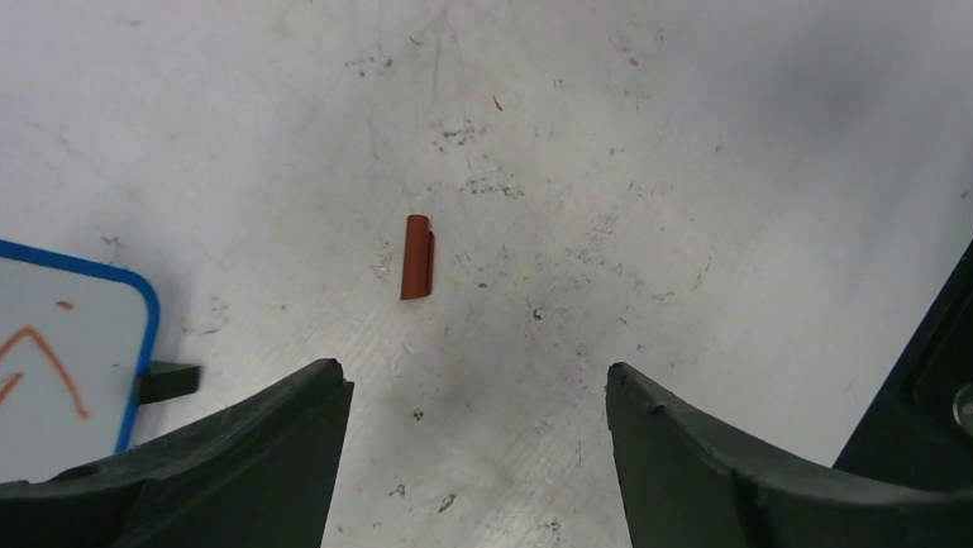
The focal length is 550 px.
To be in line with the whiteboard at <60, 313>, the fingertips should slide 15.4cm to the left.
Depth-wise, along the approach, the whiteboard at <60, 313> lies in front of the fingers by 4.2cm.
